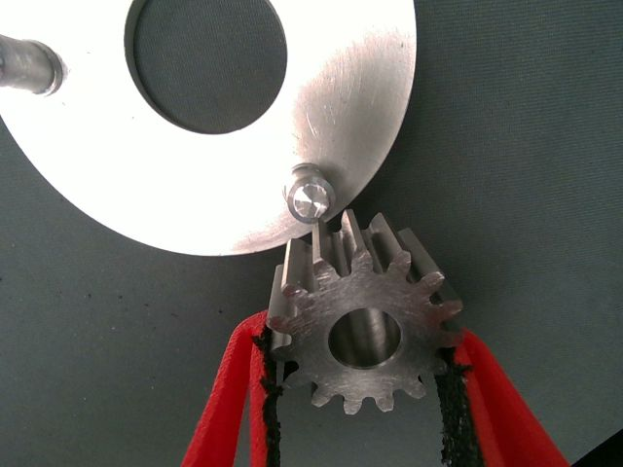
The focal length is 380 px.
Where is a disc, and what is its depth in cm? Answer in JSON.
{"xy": [180, 190], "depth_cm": 12.8}
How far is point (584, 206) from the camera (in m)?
0.156
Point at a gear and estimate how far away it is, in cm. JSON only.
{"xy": [362, 301], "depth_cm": 7.6}
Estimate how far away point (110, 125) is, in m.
0.119
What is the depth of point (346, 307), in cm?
7.6
